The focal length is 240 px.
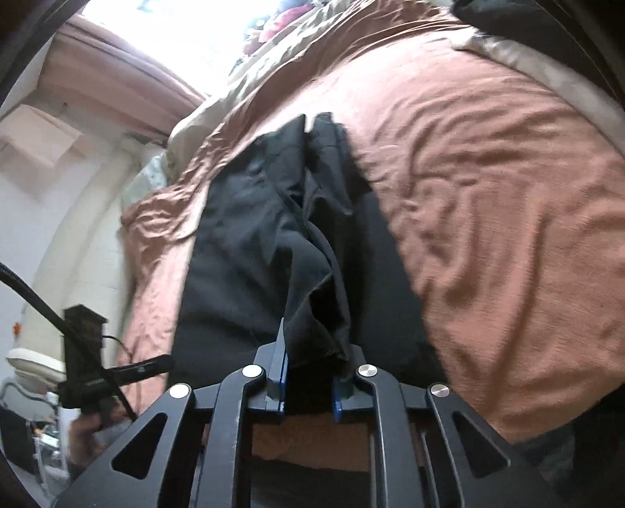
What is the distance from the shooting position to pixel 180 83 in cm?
102.4

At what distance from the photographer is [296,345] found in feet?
0.310

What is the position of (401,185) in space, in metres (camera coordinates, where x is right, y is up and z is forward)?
(0.076, 0.064, 0.187)

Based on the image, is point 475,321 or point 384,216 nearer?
point 475,321

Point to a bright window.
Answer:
(187, 35)

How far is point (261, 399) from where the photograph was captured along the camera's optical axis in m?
0.071

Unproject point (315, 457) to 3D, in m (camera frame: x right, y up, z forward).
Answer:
(0.004, -0.138, 0.135)

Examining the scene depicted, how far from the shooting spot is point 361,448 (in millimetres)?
120

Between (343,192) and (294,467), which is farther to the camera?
(343,192)

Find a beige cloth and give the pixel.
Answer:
(547, 74)

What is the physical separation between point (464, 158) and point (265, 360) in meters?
0.196

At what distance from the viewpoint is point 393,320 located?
0.462 feet

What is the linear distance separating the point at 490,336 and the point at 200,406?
142 mm

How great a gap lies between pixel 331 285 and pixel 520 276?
0.379 ft

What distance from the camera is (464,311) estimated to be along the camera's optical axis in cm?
12.2

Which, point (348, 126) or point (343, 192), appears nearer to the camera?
point (343, 192)

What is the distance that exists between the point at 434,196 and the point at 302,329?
139mm

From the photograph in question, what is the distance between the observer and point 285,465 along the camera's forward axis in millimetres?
143

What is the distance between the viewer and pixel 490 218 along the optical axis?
128 mm
